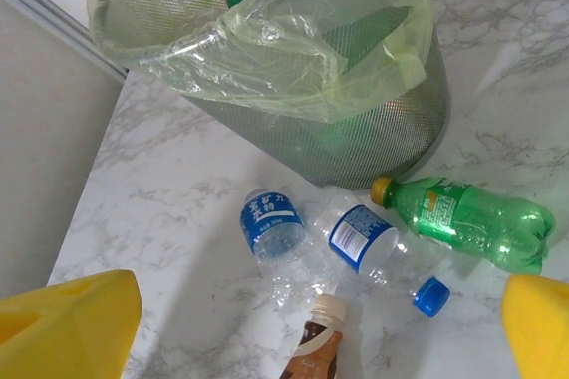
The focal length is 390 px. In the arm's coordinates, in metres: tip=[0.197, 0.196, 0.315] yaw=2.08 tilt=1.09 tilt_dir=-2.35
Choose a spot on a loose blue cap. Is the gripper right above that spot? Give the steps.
Loose blue cap: at (430, 296)
Going straight down, the gripper lands at: (499, 371)
Gap right in the picture ~ -0.037 m
Gap up in the picture ~ 0.054 m
Picture right, in the arm's axes = (cos(yaw), sin(yaw)) = (cos(2.08), sin(2.08)) = (-0.487, 0.873)
Picture up, in the arm's axes = (-sin(yaw), cos(yaw)) = (-0.873, -0.487)
Move = gap right * picture right + gap up * picture up = -0.037 * (-0.487, 0.873) + 0.054 * (-0.873, -0.487) = (-0.029, -0.059) m
New position = tip + move = (0.197, 0.196) + (-0.029, -0.059) = (0.168, 0.137) m
Length of the move = sqrt((-0.029)**2 + (-0.059)**2) = 0.066 m
Lined up (within 0.02 m)? 0.066 >= 0.02, so no
